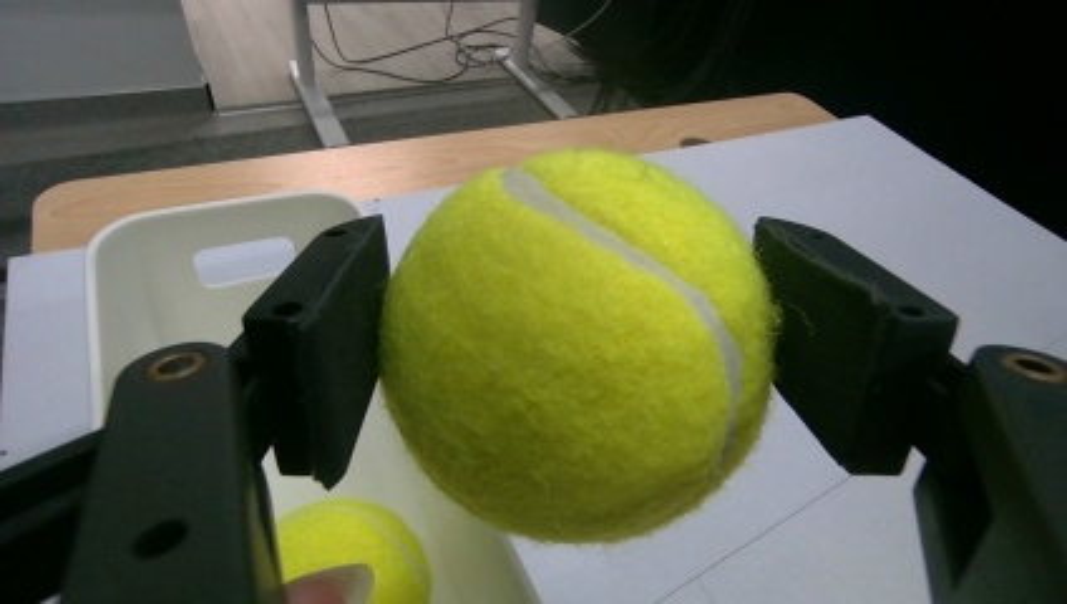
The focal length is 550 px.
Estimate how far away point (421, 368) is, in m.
0.088
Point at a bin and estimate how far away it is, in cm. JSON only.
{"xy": [152, 290], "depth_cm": 22.7}
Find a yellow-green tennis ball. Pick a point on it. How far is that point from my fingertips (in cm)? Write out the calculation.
Where the fingertips would meet: at (557, 278), depth ≈ 10.8 cm
Yellow-green tennis ball: at (580, 341), depth ≈ 7.7 cm
Ahead = object depth - fingertip depth = 7.7 - 10.8 = -3.1 cm
Right of the fingertips ≈ 0.2 cm
Down from the fingertips ≈ 1.0 cm
Total distance = √(ahead² + right² + down²) = √((-3.1)² + 0.2² + 1.0²) = 3.3 cm
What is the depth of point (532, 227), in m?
0.083
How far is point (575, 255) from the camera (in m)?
0.080
